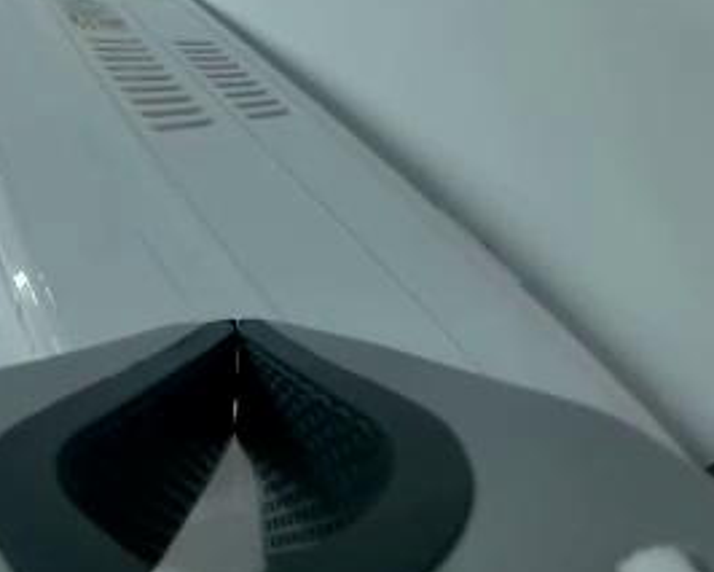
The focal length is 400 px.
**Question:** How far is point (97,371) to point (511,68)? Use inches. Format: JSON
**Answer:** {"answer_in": 12.4}

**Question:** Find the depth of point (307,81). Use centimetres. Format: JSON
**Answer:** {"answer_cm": 35.9}

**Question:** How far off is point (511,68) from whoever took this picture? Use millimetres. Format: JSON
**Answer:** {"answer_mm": 277}

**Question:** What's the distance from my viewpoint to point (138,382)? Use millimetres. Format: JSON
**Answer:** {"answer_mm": 79}

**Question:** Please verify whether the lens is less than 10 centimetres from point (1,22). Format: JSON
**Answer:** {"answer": false}

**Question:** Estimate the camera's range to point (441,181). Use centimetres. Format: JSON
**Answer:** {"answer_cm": 34.4}

